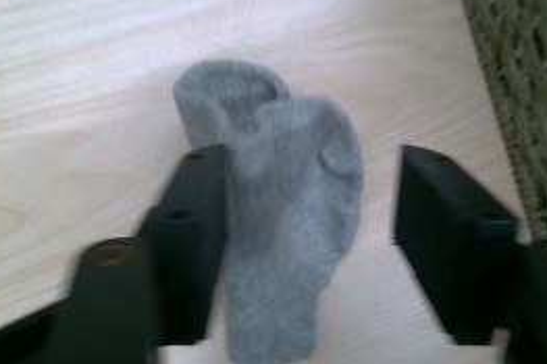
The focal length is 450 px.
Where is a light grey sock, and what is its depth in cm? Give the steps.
Pixel: (223, 88)
Edge pixels: (180, 117), (275, 73)
Size in pixels = √((275 - 180)² + (117 - 73)²) = 105 px
Physical size ≈ 3.8 cm
Depth = focal length · physical size / size in pixels = 450 · 3.8 / 105 = 16.3 cm
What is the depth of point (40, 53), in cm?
16.6
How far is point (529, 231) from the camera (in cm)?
17.8
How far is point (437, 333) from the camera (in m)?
0.176
